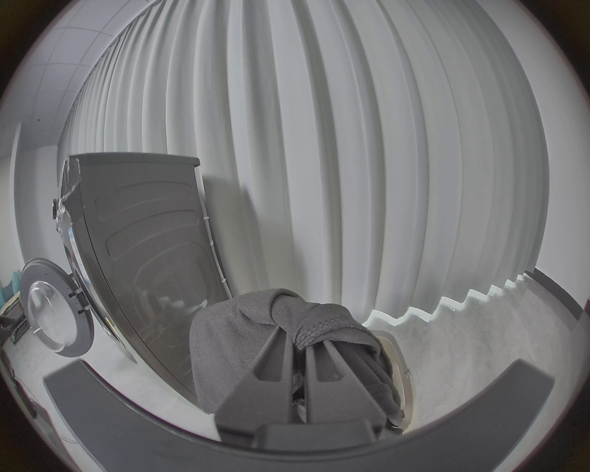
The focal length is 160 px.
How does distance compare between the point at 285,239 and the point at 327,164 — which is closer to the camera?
the point at 327,164

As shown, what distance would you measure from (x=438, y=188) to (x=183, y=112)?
121.6 cm

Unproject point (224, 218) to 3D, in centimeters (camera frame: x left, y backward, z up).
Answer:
(31.8, -67.6, 7.8)

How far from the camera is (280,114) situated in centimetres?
55.8

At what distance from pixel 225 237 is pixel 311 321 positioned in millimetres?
696

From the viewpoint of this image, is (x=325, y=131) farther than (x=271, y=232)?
No

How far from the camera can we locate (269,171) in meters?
0.60

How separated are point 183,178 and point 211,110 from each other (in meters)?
0.38

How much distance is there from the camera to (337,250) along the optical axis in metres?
0.67

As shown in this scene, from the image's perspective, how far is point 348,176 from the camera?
566mm

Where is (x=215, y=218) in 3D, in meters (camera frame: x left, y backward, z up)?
(0.350, -0.649, 0.073)

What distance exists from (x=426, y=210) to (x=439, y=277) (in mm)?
349

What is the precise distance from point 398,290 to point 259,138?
2.936 ft

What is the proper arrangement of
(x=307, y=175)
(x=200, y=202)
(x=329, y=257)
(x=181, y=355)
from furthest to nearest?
(x=329, y=257) → (x=307, y=175) → (x=200, y=202) → (x=181, y=355)

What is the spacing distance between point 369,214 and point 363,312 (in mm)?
482

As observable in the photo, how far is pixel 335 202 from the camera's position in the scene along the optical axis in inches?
23.87

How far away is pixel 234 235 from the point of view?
71.1 centimetres

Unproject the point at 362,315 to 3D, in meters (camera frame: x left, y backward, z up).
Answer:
(-0.332, -0.713, -0.400)

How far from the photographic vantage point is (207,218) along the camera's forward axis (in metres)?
0.54

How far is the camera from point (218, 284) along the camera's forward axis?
571mm

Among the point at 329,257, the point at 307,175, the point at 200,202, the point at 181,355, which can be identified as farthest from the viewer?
the point at 329,257

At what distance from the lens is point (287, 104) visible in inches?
20.62

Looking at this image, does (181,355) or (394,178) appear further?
(394,178)
